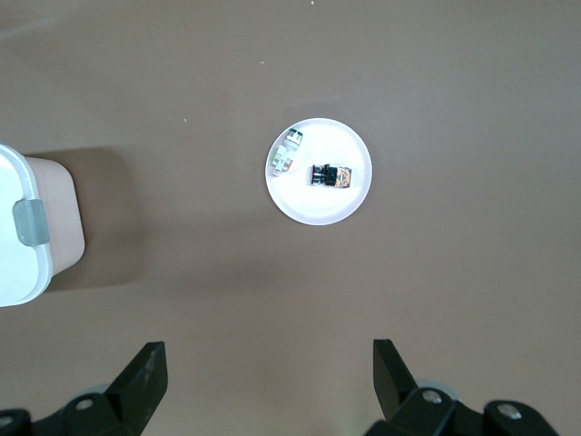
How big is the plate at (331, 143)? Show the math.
True size ≈ 18.5 cm
Opposite edges: (318, 118), (318, 224)
Apparent size = 224 − 118 = 106 px
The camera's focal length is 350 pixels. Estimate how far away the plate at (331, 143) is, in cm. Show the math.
Distance from the camera = focal length × true size / apparent size = 350 × 18.5 / 106 = 61.1 cm
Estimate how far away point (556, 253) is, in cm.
63.8
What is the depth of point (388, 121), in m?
0.613
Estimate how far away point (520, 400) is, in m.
0.680
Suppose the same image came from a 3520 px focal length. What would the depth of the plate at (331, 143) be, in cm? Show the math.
Distance from the camera = focal length × true size / apparent size = 3520 × 18.5 / 106 = 614.3 cm
